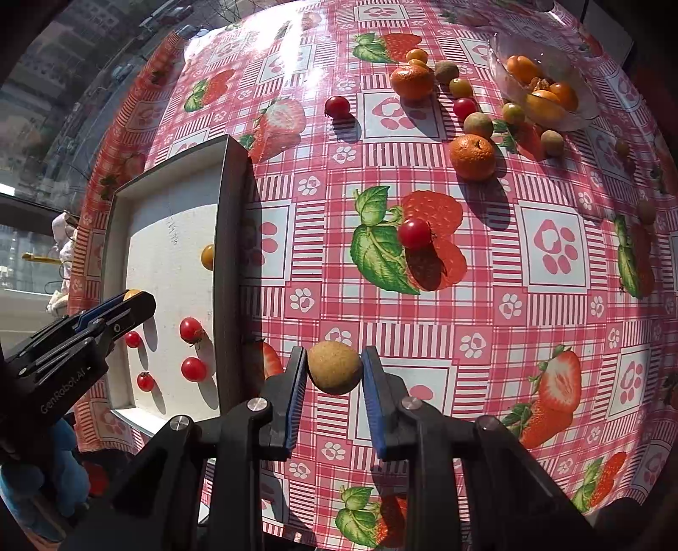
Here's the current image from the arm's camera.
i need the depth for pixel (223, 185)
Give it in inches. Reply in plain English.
The camera sees pixel (223, 185) at a depth of 7.4 in.
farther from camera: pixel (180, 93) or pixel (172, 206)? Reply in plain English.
Checking pixel (180, 93) against pixel (172, 206), the farther from the camera turns out to be pixel (180, 93).
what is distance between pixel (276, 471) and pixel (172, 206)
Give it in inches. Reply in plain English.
Pixel (276, 471) and pixel (172, 206) sit about 11.4 in from each other.
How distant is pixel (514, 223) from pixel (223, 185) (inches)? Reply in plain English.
The actual distance between pixel (223, 185) and pixel (514, 223) is close to 9.1 in.
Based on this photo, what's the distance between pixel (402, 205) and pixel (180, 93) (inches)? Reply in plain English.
Measured point to point, pixel (402, 205) and pixel (180, 93) are 16.2 in apart.
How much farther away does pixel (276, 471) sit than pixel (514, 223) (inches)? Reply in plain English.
Measured from the camera, pixel (276, 471) sits behind pixel (514, 223) by 1.3 in.
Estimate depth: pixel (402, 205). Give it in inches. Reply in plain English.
The camera's distance to pixel (402, 205) comes out to 7.2 in.
